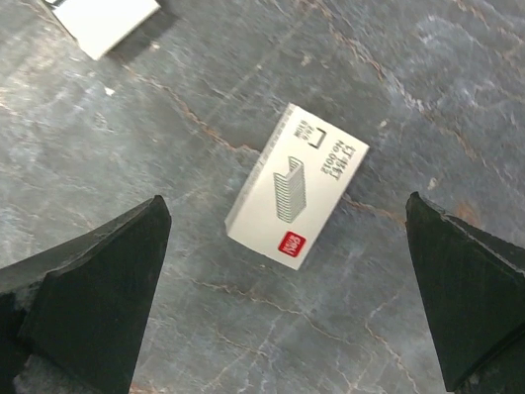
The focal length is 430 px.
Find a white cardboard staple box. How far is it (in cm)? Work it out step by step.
Position in the image: (311, 156)
Edges: (258, 252), (329, 124)
Apparent span = sqrt((329 - 258)^2 + (252 - 124)^2) = 146 px
Real span: about 5.4 cm
Distance from the camera = focal length * real span / apparent span = 430 * 5.4 / 146 = 15.9 cm
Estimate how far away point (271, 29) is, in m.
0.162
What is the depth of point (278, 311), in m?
0.181
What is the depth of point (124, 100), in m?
0.162
